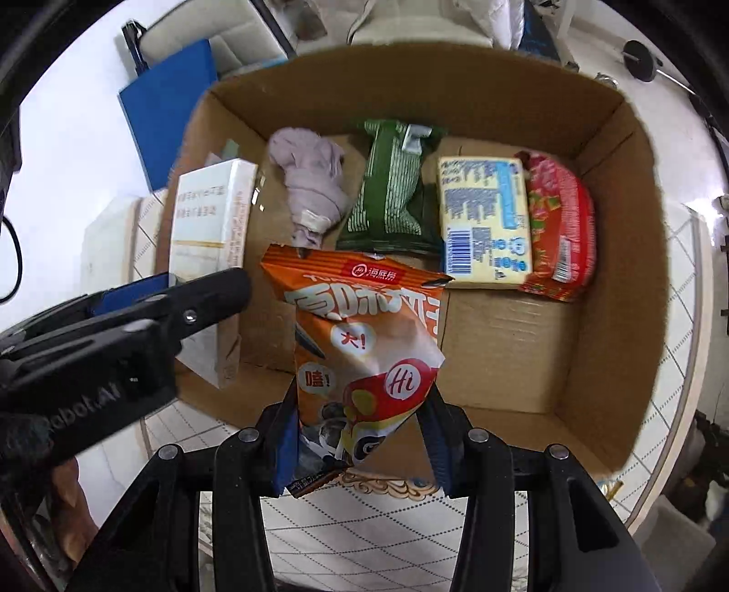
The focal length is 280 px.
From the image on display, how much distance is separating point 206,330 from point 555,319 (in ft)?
0.809

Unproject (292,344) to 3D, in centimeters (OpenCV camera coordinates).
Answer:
(-6.5, 3.3, 25.4)

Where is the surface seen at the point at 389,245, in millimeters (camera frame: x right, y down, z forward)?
(21, -49, 216)

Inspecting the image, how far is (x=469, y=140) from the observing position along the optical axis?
0.682 ft

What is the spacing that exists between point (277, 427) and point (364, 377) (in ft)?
0.105

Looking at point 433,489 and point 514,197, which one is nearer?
point 514,197

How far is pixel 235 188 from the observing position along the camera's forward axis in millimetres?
101

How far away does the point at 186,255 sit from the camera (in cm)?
11.9

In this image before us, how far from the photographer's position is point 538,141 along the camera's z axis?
18.2cm

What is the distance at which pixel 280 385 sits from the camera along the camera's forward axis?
0.223m

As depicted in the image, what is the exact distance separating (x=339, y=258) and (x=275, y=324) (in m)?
0.192

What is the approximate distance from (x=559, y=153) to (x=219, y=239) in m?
0.281

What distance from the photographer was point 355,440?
8.7 cm

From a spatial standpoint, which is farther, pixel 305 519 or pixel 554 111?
pixel 305 519

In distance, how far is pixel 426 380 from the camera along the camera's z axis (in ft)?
0.272

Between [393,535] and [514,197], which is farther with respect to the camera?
[393,535]

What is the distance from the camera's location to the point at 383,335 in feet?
0.263
